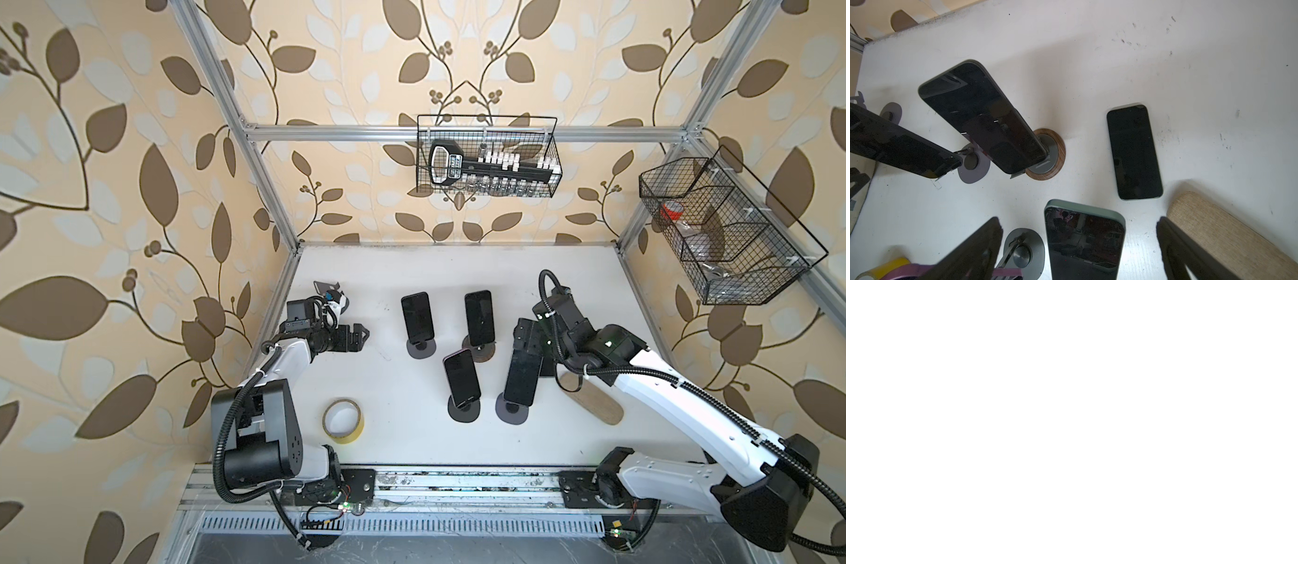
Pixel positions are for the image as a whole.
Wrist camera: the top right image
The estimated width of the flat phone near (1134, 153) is 7.0 centimeters.
